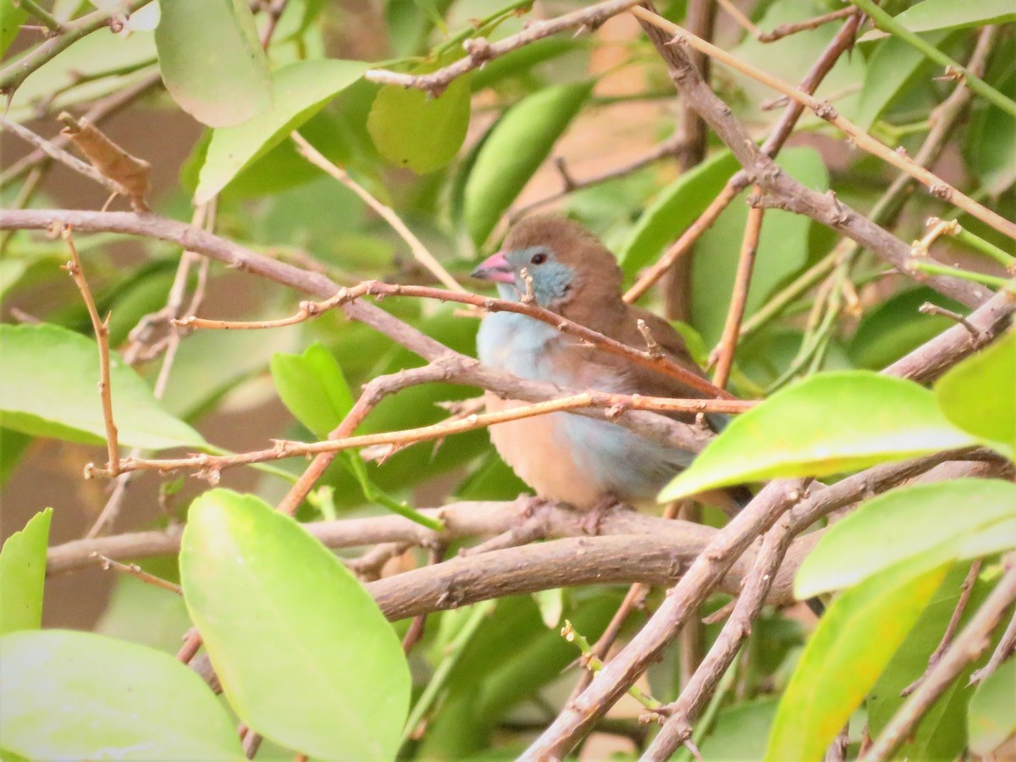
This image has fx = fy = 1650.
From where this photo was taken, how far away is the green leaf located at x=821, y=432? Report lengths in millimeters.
306 mm
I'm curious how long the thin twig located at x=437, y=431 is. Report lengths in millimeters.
149 mm
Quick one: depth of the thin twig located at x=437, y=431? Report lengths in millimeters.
374 mm
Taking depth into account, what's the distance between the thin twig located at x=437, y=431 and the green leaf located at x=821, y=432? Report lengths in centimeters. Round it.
10 cm
